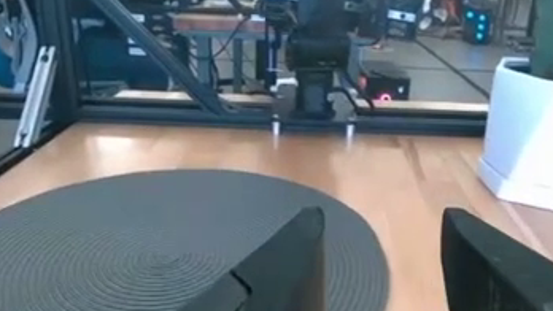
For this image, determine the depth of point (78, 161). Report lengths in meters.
About 0.650 meters from the camera.

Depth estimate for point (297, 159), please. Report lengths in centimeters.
Close to 65.7 centimeters.

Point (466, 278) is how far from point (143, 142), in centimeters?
That's roughly 66.4 centimeters.

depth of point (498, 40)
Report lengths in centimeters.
Roughly 376.1 centimeters.

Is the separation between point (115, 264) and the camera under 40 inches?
yes

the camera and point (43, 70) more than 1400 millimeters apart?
no

